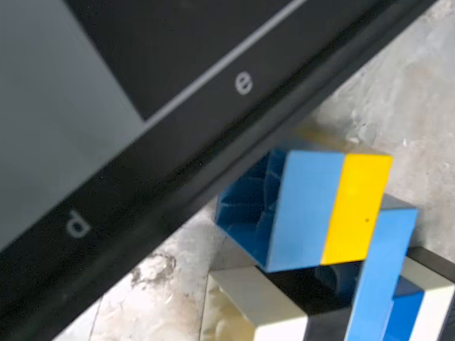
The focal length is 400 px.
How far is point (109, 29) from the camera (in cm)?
6.2
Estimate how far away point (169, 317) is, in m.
0.14
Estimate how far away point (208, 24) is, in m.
0.07
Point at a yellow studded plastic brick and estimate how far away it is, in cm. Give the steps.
Pixel: (367, 167)
Endpoints: (345, 262), (370, 153)
Apparent span = √((370 − 345)² + (262 − 153)²) = 112 px
Physical span ≈ 3.2 cm
Distance from the camera = focal length × physical span ÷ apparent span = 400 × 3.2 ÷ 112 = 11.4 cm
